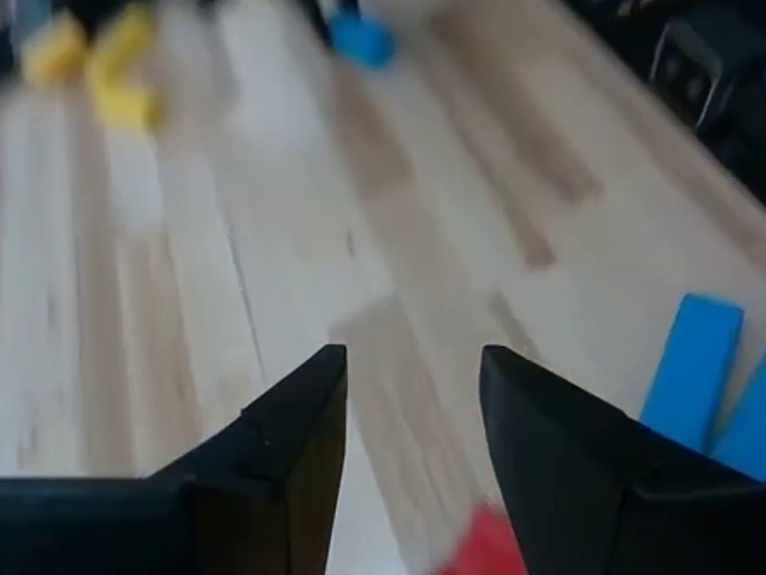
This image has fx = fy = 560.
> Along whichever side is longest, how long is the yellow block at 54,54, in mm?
75 mm
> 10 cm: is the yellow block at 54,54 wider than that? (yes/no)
No
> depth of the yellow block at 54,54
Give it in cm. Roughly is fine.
54 cm
